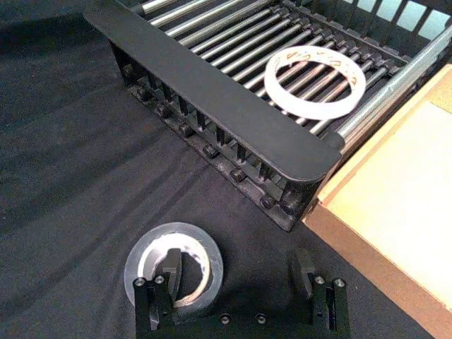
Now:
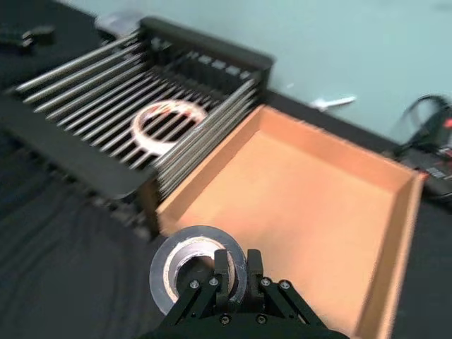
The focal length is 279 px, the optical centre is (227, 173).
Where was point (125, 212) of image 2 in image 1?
[261, 187]
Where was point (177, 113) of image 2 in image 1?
[318, 63]
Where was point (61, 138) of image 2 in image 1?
[208, 77]
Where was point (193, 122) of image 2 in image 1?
[337, 79]
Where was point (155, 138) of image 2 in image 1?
[291, 92]
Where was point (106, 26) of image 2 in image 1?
out of view
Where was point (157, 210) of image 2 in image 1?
[318, 196]
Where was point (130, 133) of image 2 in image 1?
[261, 81]
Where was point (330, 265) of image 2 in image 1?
out of view
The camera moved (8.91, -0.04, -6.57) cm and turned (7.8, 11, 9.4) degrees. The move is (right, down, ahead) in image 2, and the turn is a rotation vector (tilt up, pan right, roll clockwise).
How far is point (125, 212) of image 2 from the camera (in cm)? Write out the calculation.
In image 1: (261, 187)
Lens distortion: small
Without the rotation = (261, 187) rotated by (-7.8, -11, -9.4) degrees = (213, 224)
Disparity in x = 213 - 125 = 88 px
Pixels from centre = 213 - 227 = -14 px
Depth = (focal length * move right - pixels from centre * move ahead) / disparity = (279 * 8.91 - (-14) * (-6.57)) / 88 = (2485.89 - 91.98) / 88 = 2393.91 / 88 = 27.2 cm
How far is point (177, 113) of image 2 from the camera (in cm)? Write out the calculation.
In image 1: (318, 63)
Lens distortion: small
Without the rotation = (318, 63) rotated by (-7.8, -11, -9.4) degrees = (245, 100)
Disparity in x = 245 - 177 = 68 px
Pixels from centre = 245 - 227 = 18 px
Depth = (focal length * move right - pixels from centre * move ahead) / disparity = (279 * 8.91 - 18 * (-6.57)) / 68 = (2485.89 - (-118.26)) / 68 = 2604.15 / 68 = 38.3 cm
